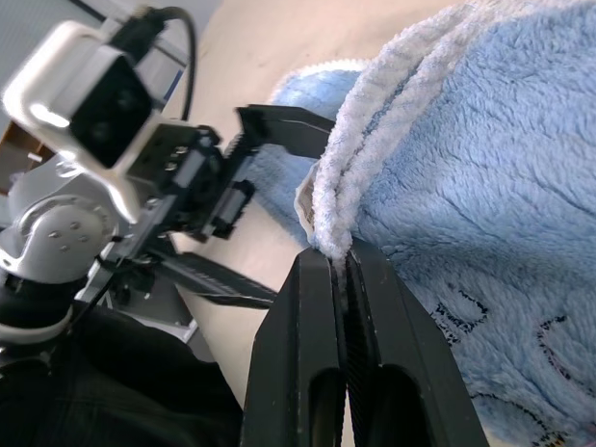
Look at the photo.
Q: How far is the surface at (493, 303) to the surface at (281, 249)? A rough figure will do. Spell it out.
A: seven inches
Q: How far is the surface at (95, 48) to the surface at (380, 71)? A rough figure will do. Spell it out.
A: four inches
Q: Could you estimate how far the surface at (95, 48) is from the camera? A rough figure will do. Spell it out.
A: six inches
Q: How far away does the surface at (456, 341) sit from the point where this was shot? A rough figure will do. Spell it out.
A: four inches
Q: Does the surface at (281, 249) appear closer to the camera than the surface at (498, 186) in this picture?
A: no
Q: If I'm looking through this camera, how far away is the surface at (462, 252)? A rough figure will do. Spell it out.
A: four inches
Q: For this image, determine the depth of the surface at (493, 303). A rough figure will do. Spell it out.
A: four inches
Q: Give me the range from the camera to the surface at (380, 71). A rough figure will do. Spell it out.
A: four inches
